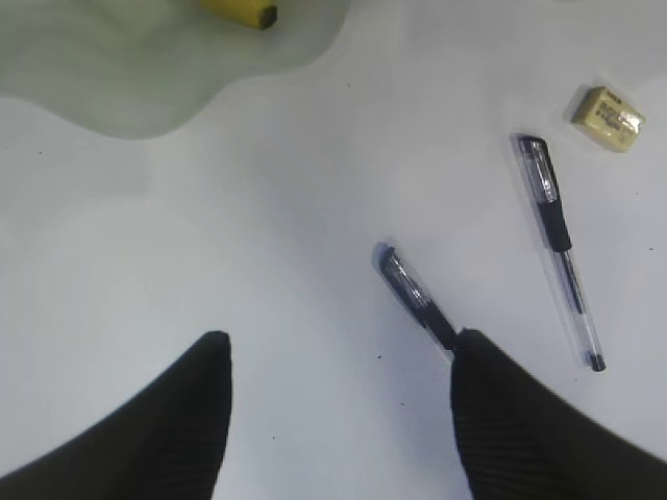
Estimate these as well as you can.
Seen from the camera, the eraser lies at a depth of 27.4 cm.
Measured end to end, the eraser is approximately 3.6 cm.
